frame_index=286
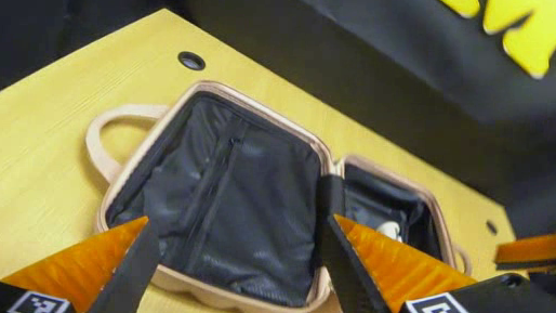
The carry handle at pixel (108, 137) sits 13.2 inches from the camera.
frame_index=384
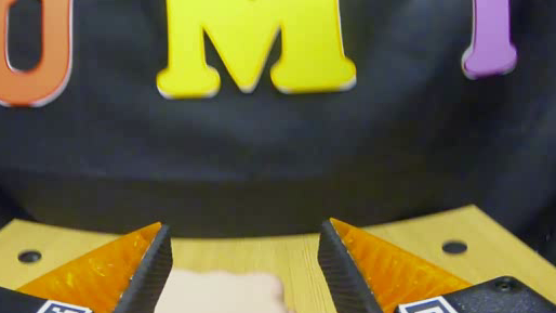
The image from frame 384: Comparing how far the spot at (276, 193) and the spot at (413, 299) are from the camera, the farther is the spot at (276, 193).
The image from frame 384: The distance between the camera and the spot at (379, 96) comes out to 21.7 inches.
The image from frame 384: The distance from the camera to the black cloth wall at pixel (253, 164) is 23.0 inches.
